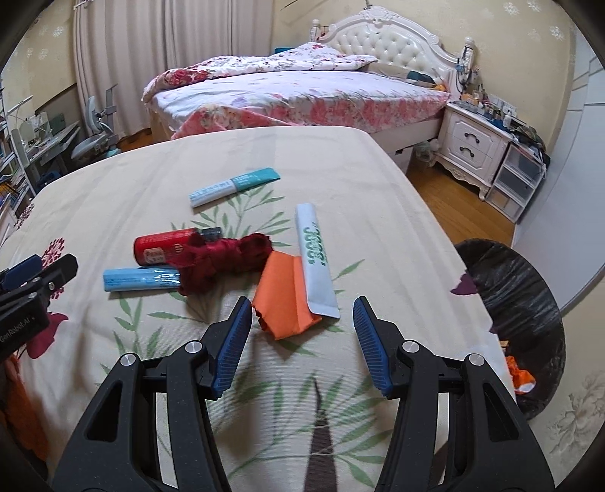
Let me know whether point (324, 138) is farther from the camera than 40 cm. no
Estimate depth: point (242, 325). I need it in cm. about 10.0 cm
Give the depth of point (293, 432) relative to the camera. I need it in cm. about 8.9 cm
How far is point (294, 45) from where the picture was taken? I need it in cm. about 226.0 cm
